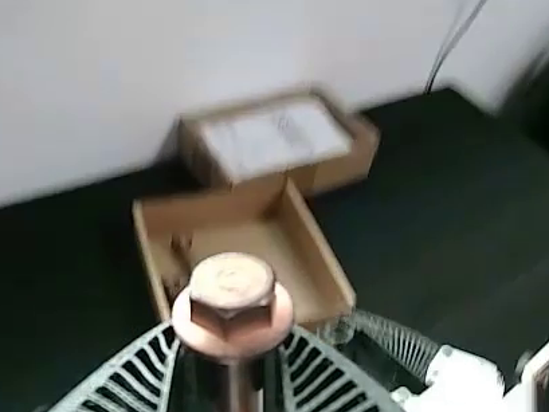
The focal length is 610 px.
Depth comparison of the point at column 262, row 79 and the point at column 458, row 62: the farther is the point at column 458, row 62.
A string stretched from the point at column 184, row 273 to the point at column 352, row 306 would measure 15 cm.
The camera's distance to the point at column 353, row 179 is greater than its distance to the point at column 46, row 307 by 20 cm.
The segment joining the point at column 353, row 179 and the point at column 458, row 62 has a length of 27 cm.
The point at column 18, row 44 is at a depth of 49 cm.
The point at column 18, row 44 and the point at column 46, row 307 sit about 21 cm from each other.
The point at column 184, row 273 has a depth from the camera of 53 cm.
